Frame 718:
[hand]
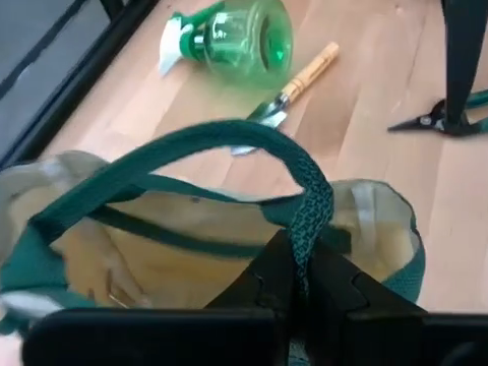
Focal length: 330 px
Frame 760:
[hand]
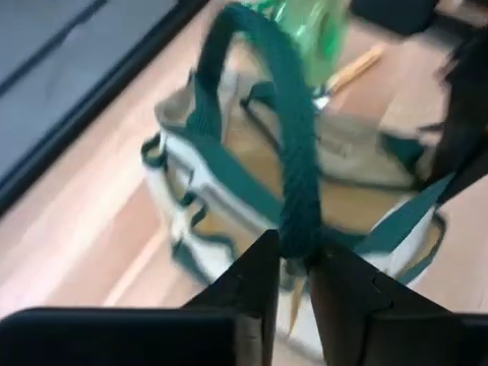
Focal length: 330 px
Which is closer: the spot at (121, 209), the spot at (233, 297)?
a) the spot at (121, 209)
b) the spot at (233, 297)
b
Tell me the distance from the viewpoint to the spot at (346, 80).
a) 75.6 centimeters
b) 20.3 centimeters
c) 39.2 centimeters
c
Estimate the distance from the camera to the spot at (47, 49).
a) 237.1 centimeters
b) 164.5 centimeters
b
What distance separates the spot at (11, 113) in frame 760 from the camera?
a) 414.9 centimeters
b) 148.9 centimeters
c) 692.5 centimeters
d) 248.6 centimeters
b
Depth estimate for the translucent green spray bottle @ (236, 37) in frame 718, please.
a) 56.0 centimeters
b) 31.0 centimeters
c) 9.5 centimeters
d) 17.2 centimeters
b
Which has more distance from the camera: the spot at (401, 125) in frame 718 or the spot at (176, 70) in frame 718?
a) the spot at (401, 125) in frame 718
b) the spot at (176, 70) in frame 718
b
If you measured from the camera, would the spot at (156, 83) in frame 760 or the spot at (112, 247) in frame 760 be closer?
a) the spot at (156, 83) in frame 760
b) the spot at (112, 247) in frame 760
b
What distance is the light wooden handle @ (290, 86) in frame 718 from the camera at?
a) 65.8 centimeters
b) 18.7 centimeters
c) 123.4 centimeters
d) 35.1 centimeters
d
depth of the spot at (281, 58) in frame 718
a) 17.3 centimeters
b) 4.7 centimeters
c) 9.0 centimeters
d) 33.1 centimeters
d
